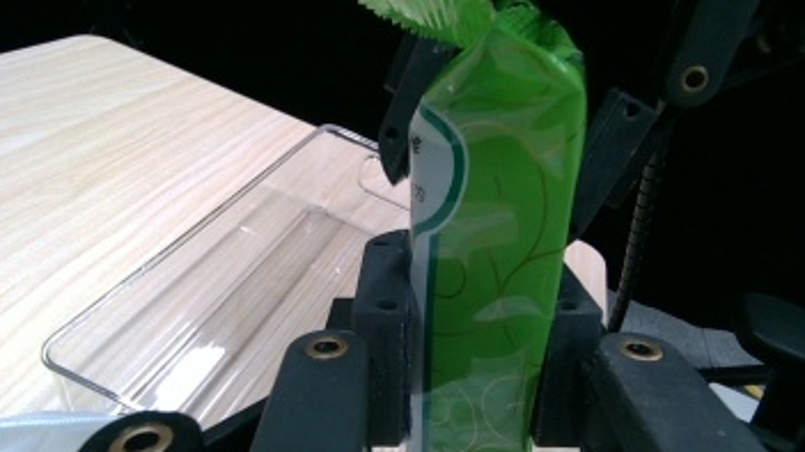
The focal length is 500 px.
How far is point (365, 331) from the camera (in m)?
0.082
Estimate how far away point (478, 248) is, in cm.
7.4
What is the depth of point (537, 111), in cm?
6.5
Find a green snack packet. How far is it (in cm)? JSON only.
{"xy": [498, 122], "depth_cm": 6.6}
